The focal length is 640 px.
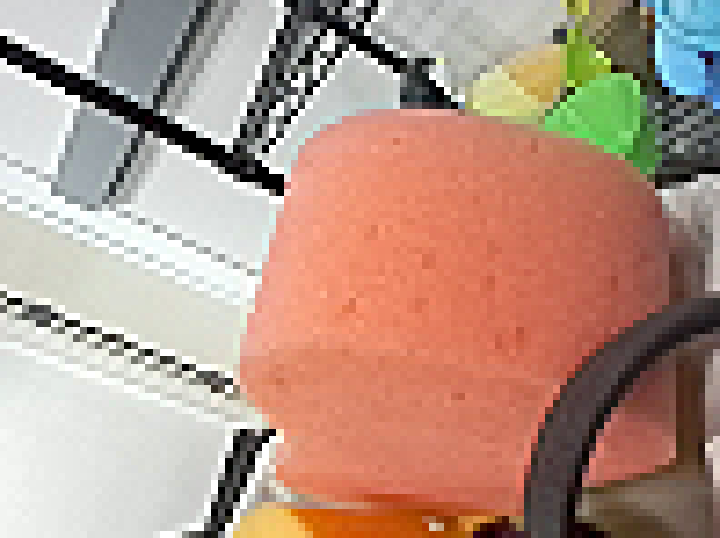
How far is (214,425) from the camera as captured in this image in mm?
3078

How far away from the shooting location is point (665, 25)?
54.9cm

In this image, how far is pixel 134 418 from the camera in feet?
9.543

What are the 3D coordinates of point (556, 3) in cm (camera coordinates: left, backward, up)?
(-29.6, -91.9, 40.0)

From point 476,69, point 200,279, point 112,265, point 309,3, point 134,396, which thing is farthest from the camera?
point 134,396

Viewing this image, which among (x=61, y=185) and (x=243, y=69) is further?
(x=61, y=185)

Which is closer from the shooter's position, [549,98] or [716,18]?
[716,18]

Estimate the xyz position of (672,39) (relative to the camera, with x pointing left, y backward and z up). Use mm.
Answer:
(-285, -547, 209)

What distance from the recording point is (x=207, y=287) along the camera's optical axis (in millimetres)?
1921

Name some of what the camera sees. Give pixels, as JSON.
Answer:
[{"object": "sponge", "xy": [454, 279]}]

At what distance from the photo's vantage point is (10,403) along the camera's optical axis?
106.59 inches

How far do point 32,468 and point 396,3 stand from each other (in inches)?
98.20

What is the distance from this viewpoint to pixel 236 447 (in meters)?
3.108

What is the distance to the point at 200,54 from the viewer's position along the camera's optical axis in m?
1.165

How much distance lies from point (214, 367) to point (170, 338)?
274 mm

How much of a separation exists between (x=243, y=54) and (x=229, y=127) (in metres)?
0.210

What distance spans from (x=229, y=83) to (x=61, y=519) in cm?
222.7

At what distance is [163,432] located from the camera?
9.706ft
